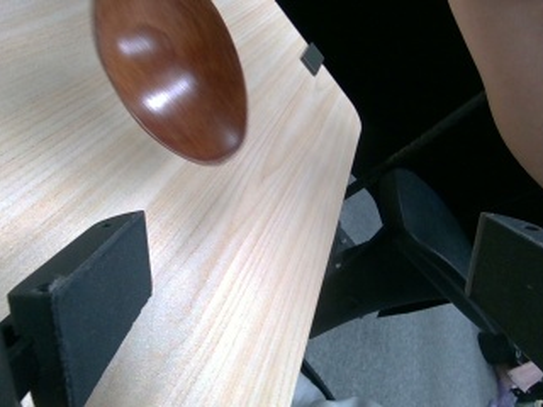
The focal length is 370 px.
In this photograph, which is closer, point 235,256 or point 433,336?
point 235,256

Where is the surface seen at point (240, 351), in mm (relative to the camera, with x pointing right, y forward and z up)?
(-13, 158, -64)

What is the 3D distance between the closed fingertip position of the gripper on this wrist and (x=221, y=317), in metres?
0.069

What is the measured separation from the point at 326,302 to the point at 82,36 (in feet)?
1.316

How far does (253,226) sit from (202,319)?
60 millimetres

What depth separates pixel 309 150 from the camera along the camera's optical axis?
0.898ft

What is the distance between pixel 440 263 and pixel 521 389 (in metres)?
2.201

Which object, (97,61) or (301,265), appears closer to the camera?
(97,61)

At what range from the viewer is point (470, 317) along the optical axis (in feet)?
1.215

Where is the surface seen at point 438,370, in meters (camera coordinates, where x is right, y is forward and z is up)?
(0.714, 1.552, -0.714)

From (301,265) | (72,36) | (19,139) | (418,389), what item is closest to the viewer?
(19,139)

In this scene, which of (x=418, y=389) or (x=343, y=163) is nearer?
(x=343, y=163)

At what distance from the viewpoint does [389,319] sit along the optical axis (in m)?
1.430

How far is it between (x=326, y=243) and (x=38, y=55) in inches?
7.09

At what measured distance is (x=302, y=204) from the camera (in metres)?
0.238

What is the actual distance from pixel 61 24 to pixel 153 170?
7.4 cm

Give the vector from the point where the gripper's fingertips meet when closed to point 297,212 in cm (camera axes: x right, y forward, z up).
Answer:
(0.5, 11.7, 0.2)

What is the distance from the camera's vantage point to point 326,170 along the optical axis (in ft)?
0.918

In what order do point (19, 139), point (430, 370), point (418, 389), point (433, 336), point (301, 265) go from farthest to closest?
point (433, 336)
point (430, 370)
point (418, 389)
point (301, 265)
point (19, 139)

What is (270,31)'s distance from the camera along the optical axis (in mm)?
308

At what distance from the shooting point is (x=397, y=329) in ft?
4.749

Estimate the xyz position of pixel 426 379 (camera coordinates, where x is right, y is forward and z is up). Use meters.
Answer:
(0.618, 1.447, -0.699)

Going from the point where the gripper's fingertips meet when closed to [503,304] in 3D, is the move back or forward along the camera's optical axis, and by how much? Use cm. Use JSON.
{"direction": "back", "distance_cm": 2.6}

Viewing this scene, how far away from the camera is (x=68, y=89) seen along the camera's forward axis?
149 millimetres

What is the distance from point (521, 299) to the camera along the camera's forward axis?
81 mm

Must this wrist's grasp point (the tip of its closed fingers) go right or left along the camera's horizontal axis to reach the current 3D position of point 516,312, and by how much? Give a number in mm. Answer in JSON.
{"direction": "right", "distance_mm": 45}

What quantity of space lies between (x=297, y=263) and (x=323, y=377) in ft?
3.131
